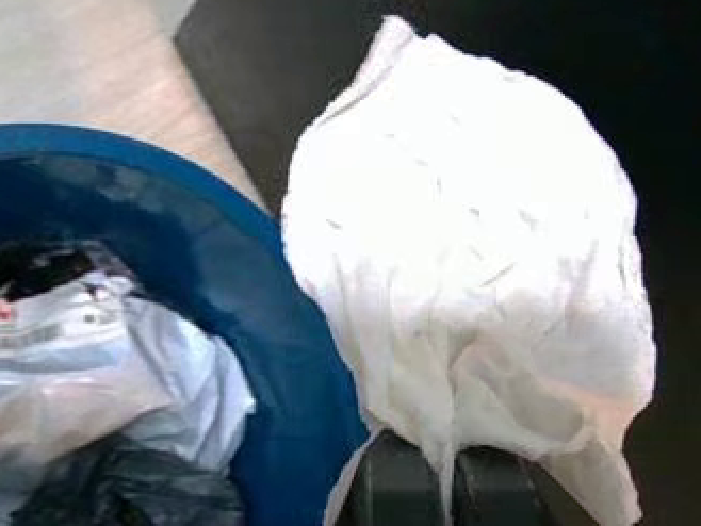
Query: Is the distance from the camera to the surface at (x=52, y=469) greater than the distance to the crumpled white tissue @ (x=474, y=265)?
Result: yep
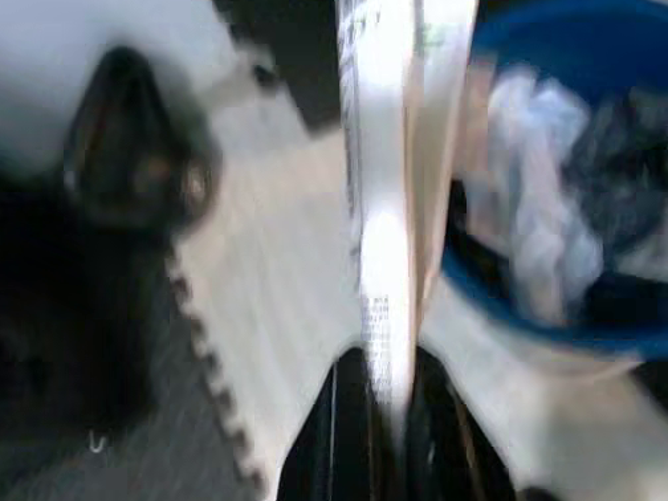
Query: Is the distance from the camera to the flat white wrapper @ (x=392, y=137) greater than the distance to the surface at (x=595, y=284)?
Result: nope
